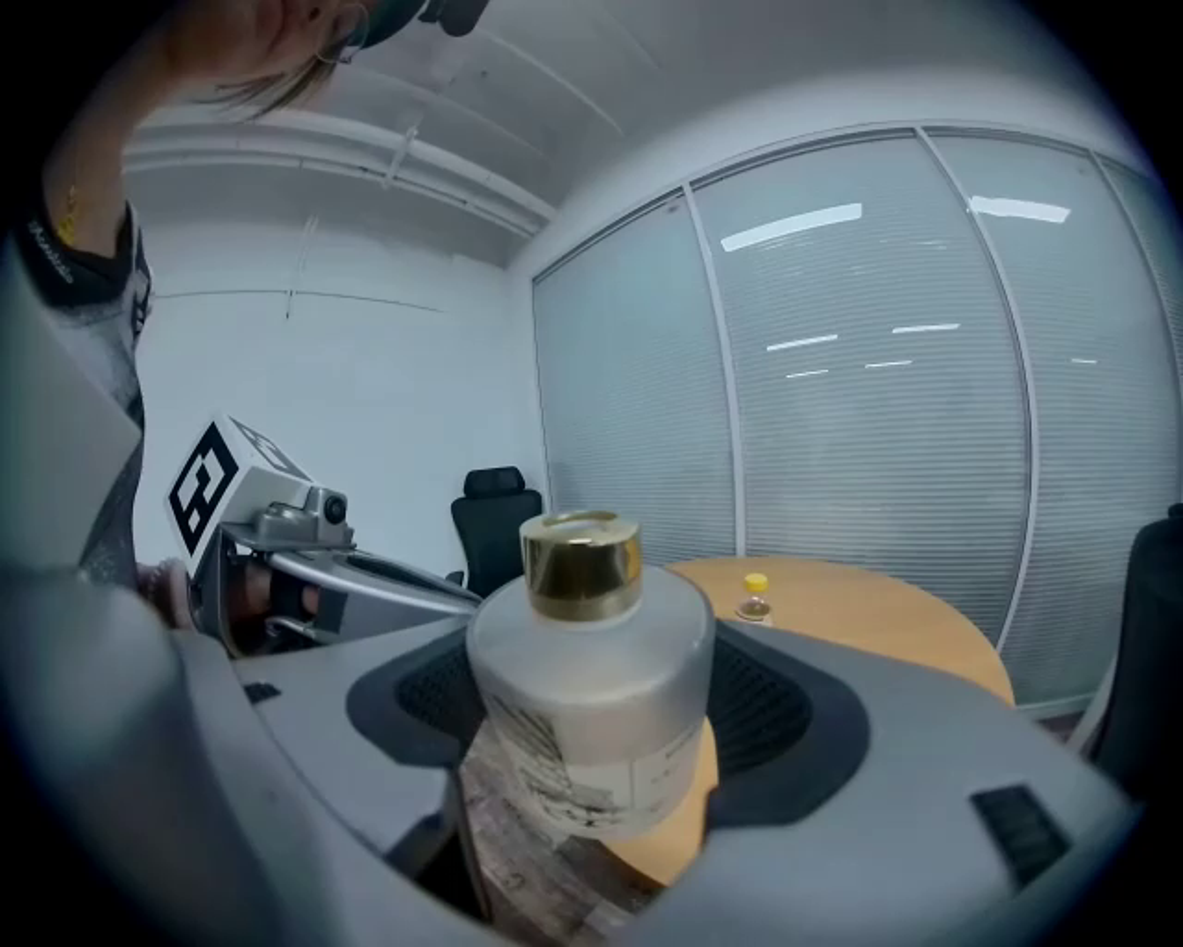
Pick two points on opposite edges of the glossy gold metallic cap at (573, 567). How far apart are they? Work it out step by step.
True span ≈ 2.8 cm
Edge pixels: (525, 571), (641, 562)
Apparent span = sqrt((641 - 525)^2 + (571 - 562)^2) = 116 px
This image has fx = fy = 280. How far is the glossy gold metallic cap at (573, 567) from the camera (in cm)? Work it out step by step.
Depth = focal length * true span / apparent span = 280 * 2.8 / 116 = 6.8 cm
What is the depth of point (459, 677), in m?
0.061
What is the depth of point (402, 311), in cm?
125.5
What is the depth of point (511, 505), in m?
1.560
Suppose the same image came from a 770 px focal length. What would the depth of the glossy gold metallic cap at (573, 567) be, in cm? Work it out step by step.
Depth = focal length * true span / apparent span = 770 * 2.8 / 116 = 18.6 cm
